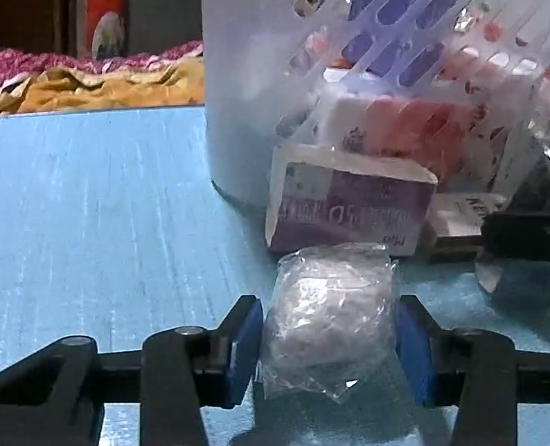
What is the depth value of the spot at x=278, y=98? Roughly 207 mm
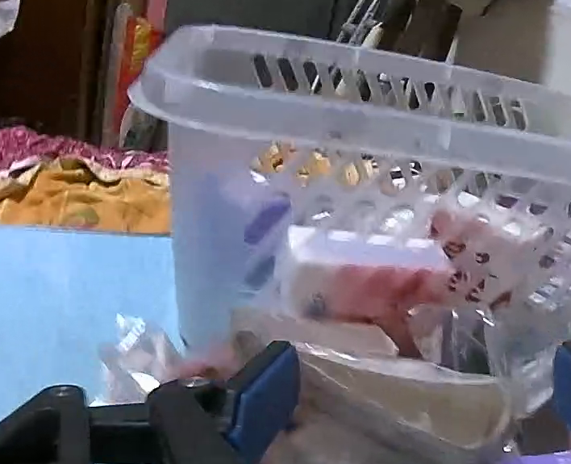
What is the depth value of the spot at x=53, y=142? Roughly 1143 mm
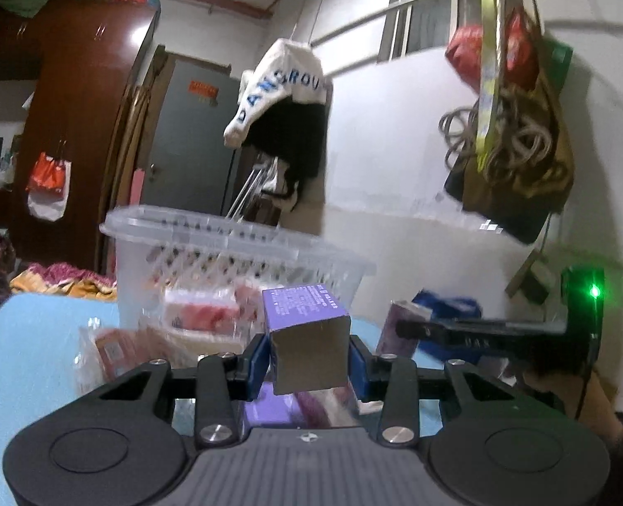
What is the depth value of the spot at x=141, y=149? Roughly 2224 mm
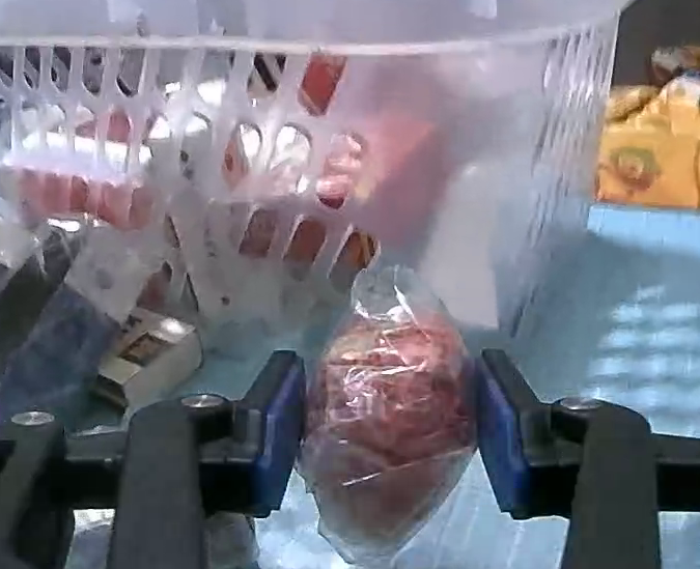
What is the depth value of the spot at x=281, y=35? Roughly 165 mm
